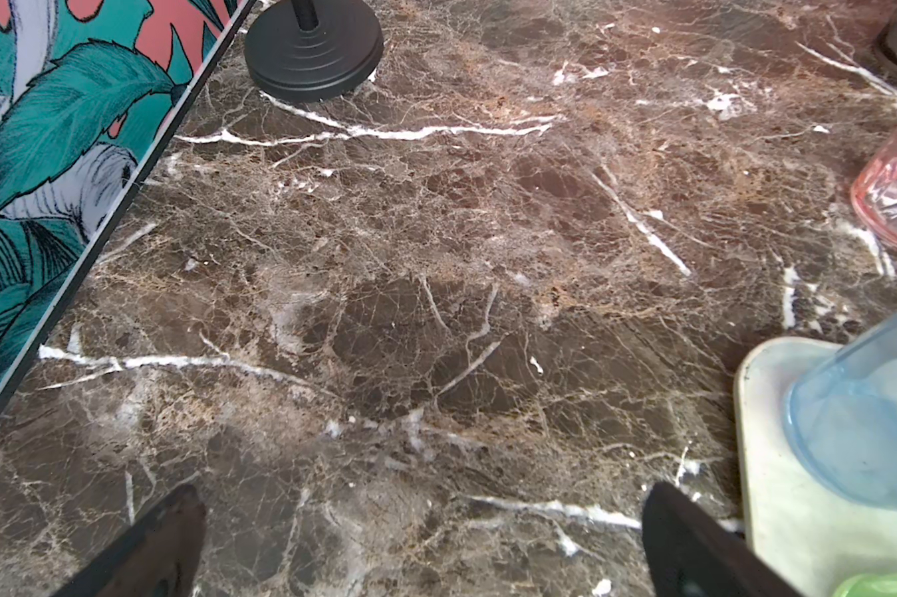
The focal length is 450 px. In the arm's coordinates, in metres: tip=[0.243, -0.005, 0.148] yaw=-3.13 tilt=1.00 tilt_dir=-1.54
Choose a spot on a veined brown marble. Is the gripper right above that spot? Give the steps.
Veined brown marble: at (429, 299)
Where the gripper would land: (425, 525)
Error right in the picture ≈ 0.004 m
Error up in the picture ≈ 0.111 m
Picture right, in the arm's axes = (cos(yaw), sin(yaw)) = (cos(-3.13), sin(-3.13)) = (-1.000, -0.012)
Picture up, in the arm's axes = (-sin(yaw), cos(yaw)) = (0.012, -1.000)
Move = error right × picture right + error up × picture up = 0.004 × (-1.000, -0.012) + 0.111 × (0.012, -1.000) = (-0.003, -0.111) m
Goal = tip + move = (0.243, -0.005) + (-0.003, -0.111) = (0.240, -0.116) m
Length of the move = √((-0.003)² + (-0.111)²) = 0.111 m
Lined up (within 0.02 m)? 0.111 ≥ 0.02, so no
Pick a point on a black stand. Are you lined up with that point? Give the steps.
Black stand: at (314, 42)
Where the gripper would land: (425, 525)
Error right in the picture ≈ -0.080 m
Error up in the picture ≈ 0.310 m
Picture right, in the arm's axes = (cos(yaw), sin(yaw)) = (cos(-3.13), sin(-3.13)) = (-1.000, -0.012)
Picture up, in the arm's axes = (-sin(yaw), cos(yaw)) = (0.012, -1.000)
Move = error right × picture right + error up × picture up = -0.080 × (-1.000, -0.012) + 0.310 × (0.012, -1.000) = (0.084, -0.309) m
Goal = tip + move = (0.243, -0.005) + (0.084, -0.309) = (0.327, -0.314) m
Length of the move = √(0.084² + (-0.309)²) = 0.320 m
Lined up (within 0.02 m)? 0.320 ≥ 0.02, so no
